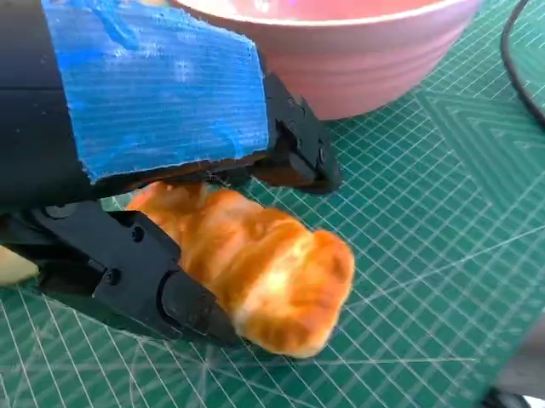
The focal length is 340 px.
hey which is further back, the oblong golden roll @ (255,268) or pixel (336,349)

Pixel (336,349), by depth.

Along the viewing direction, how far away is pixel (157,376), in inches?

5.6 inches, roughly.

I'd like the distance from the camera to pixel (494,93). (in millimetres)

236 millimetres, roughly.

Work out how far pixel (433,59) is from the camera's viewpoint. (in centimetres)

Its depth is about 16.6 centimetres.

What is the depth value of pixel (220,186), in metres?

The depth is 0.150 metres.

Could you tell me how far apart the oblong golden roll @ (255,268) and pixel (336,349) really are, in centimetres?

Just about 5.7 centimetres.

